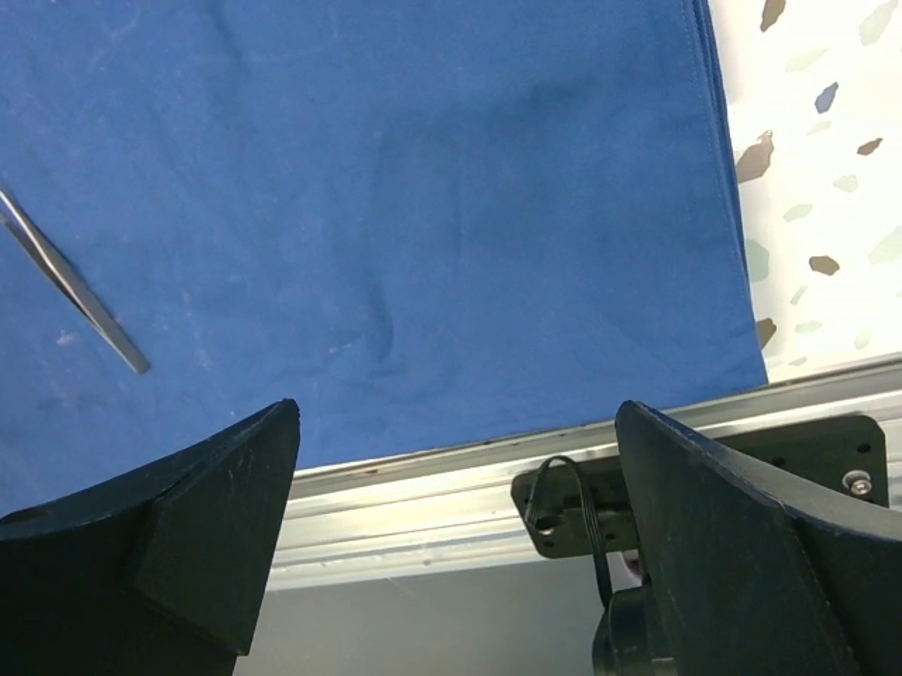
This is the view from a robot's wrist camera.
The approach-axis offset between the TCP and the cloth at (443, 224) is 13.1 centimetres.
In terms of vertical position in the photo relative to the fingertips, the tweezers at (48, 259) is further up.
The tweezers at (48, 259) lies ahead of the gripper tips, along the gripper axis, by 14.7 centimetres.
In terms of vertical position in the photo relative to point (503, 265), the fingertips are further down.
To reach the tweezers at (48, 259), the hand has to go left.
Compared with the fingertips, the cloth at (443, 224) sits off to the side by 0.8 centimetres to the left.
